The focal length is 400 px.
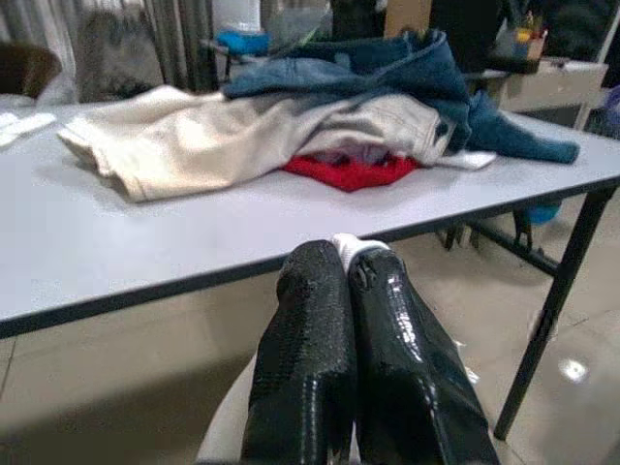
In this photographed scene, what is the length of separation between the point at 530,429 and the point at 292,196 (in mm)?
905

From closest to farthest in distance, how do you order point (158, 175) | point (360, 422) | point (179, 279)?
point (360, 422), point (179, 279), point (158, 175)

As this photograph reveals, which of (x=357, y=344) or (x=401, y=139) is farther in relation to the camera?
(x=401, y=139)

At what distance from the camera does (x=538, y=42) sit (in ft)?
4.067

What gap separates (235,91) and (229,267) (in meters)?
0.256

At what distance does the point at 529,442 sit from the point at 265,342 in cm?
109.5

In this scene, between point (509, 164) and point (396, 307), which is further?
point (509, 164)

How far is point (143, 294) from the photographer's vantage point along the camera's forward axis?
0.294 metres

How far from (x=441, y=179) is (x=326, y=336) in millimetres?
443

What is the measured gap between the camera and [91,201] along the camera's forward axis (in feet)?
1.356

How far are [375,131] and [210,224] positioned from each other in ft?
0.687

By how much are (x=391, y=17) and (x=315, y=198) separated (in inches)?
39.72

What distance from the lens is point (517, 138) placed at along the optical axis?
53.2 cm

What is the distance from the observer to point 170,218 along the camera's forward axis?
1.279 feet

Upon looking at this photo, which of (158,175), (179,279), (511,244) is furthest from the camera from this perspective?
(511,244)

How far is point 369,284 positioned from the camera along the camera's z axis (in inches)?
2.94

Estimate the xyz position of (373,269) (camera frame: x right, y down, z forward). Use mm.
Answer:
(12, 7, 78)

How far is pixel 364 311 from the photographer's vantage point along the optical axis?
70mm

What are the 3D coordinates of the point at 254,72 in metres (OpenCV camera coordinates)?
(-0.070, -0.195, 0.475)

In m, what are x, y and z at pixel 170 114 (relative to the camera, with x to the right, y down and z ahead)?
(-0.184, -0.153, 0.508)

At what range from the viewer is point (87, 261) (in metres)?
0.327

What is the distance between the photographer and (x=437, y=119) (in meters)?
0.480

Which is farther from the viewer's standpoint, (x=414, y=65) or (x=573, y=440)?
(x=573, y=440)
